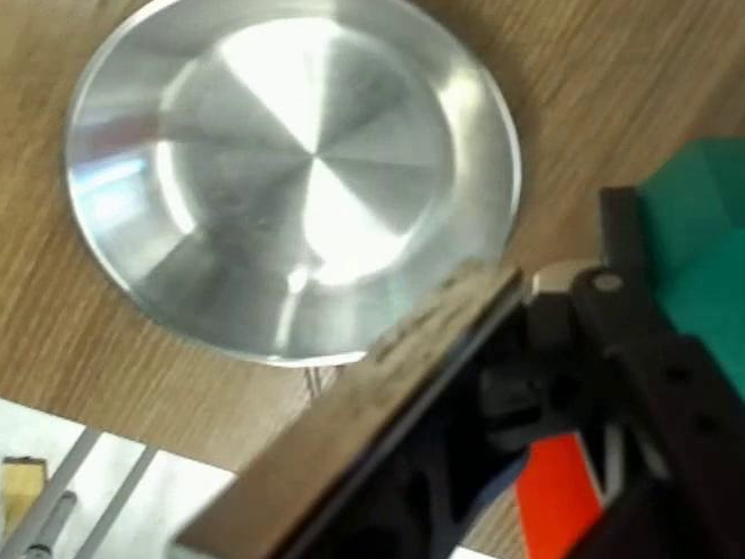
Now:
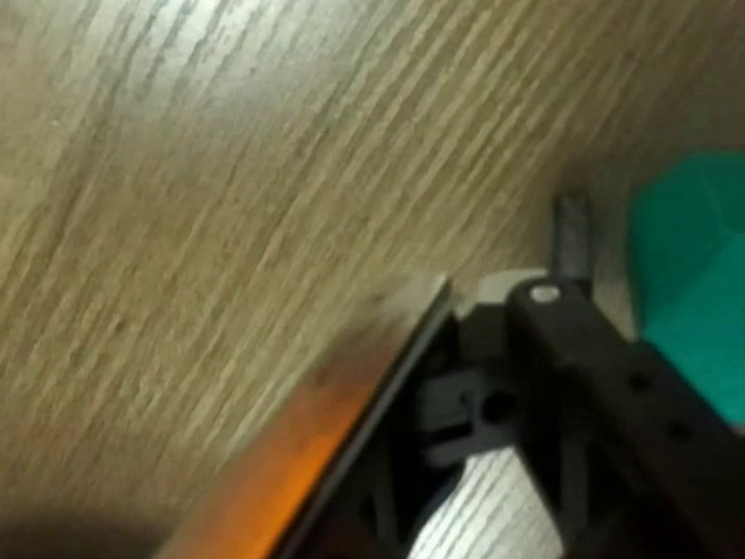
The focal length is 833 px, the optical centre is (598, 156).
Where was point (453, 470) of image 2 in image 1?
on the gripper
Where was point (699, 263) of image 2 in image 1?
moved
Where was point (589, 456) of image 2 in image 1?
on the gripper
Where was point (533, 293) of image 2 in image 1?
on the gripper
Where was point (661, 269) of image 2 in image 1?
moved
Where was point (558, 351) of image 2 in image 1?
on the gripper
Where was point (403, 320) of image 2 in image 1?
on the gripper
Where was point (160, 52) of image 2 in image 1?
out of view
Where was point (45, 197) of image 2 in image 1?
out of view
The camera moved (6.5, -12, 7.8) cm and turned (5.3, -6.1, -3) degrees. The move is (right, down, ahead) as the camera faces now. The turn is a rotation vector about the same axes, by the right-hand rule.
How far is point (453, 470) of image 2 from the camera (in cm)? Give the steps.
In image 1: it moves with the camera, so can't triangulate
Depth by eye ≈ 11.9 cm
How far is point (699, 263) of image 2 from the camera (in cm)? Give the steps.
In image 1: it moved, so can't triangulate
Depth by eye ≈ 13.7 cm
